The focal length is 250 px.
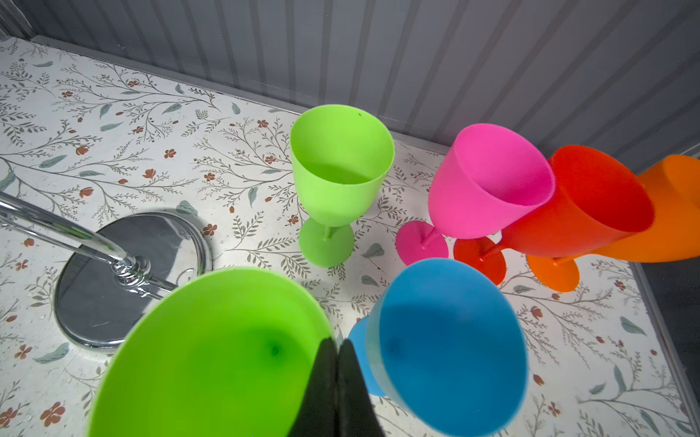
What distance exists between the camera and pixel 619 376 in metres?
0.292

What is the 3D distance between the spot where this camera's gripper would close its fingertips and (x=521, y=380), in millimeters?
107

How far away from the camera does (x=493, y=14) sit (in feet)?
1.001

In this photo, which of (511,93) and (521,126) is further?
(521,126)

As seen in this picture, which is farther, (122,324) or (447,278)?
(122,324)

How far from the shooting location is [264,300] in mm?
118

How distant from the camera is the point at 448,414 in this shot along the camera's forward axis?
0.140 metres

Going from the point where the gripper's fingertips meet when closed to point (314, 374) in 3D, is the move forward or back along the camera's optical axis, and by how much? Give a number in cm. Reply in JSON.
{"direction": "back", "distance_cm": 2.3}

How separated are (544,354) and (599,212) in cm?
17.3

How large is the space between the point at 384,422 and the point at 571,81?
1.555 feet

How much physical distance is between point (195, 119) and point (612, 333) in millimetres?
662

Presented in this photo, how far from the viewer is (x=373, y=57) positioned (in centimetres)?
38.0

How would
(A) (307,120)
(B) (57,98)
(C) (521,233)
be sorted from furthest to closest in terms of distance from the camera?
(B) (57,98) > (C) (521,233) > (A) (307,120)

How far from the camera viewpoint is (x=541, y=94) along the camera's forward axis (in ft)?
1.197

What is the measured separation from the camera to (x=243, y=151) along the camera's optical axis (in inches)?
15.20

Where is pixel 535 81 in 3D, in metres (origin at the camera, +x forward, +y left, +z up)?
(0.353, -0.286, 0.178)

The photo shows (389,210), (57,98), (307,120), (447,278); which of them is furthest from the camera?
(57,98)

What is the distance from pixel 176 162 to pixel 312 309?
365 millimetres

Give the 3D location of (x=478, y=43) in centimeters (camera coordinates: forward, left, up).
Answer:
(33.3, -19.2, 21.6)

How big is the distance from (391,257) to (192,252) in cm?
24.6

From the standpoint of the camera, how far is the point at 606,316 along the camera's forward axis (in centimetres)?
32.6

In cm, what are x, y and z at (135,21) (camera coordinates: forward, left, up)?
(42.3, 34.7, 31.0)

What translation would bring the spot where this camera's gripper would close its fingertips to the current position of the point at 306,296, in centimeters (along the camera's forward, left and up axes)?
(0.0, 1.1, 2.1)

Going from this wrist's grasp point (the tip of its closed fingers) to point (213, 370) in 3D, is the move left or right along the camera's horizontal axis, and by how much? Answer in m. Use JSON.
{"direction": "left", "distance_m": 0.057}

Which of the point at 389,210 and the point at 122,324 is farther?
the point at 389,210

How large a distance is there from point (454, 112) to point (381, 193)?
0.192 meters

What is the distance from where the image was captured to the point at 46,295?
0.264 metres
